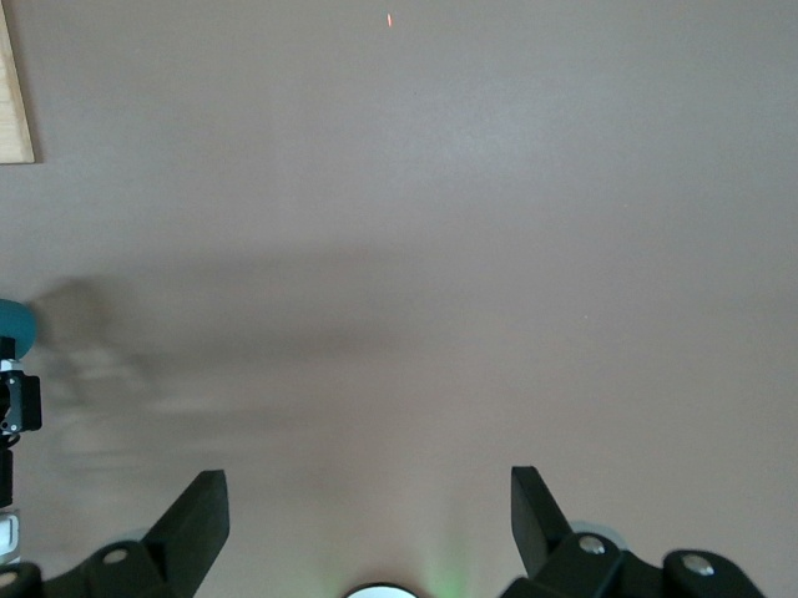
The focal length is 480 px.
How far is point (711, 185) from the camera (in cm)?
56.1
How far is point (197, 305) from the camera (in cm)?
59.4
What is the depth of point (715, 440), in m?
0.640
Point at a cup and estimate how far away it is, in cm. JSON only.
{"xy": [15, 327], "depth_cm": 54.8}
